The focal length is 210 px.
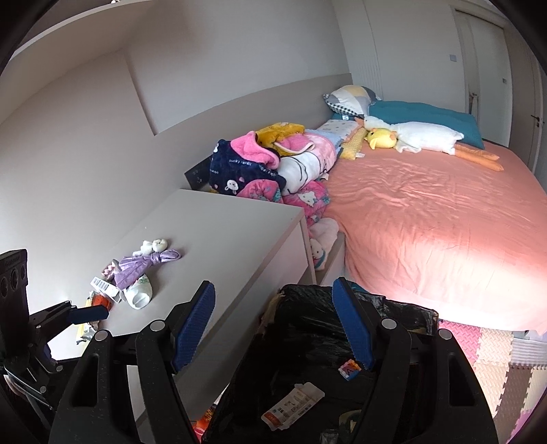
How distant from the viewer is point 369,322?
7.7 cm

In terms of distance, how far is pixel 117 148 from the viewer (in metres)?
0.47

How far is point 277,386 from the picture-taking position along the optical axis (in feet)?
1.32

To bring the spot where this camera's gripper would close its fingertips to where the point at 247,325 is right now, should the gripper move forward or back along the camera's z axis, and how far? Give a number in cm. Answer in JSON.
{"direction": "forward", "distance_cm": 22.2}

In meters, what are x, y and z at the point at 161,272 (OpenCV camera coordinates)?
(-0.236, 0.090, 0.392)

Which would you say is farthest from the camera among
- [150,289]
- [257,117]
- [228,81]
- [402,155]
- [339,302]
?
[402,155]

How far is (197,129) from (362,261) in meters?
0.84

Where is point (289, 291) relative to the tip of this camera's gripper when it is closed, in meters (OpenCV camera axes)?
(0.030, 0.086, 0.275)

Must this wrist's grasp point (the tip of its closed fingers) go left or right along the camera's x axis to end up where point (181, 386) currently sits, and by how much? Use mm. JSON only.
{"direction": "left", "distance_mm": 142}

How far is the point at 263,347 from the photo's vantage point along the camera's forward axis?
0.36 m

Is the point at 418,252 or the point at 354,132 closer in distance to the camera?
the point at 418,252

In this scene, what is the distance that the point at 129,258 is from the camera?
15.13 inches

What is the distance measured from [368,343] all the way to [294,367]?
0.47m

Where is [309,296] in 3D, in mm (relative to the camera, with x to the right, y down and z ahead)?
(70, 131, 393)

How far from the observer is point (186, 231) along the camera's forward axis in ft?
1.58

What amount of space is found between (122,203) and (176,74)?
49.6 cm

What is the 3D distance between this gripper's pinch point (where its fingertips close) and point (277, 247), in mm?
257

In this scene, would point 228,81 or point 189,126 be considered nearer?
point 189,126

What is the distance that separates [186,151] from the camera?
0.69 meters

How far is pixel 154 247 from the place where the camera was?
1.426ft

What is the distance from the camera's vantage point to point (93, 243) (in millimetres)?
470

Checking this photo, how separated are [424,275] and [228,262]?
74.6cm

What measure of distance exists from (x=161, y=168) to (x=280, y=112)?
77.8cm

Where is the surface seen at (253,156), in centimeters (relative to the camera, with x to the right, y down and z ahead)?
(-6.4, -24.1, 65.9)

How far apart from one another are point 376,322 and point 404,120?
172.3cm

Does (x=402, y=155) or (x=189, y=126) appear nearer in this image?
(x=189, y=126)

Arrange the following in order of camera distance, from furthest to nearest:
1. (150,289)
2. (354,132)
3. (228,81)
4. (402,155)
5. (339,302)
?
1. (354,132)
2. (402,155)
3. (228,81)
4. (150,289)
5. (339,302)
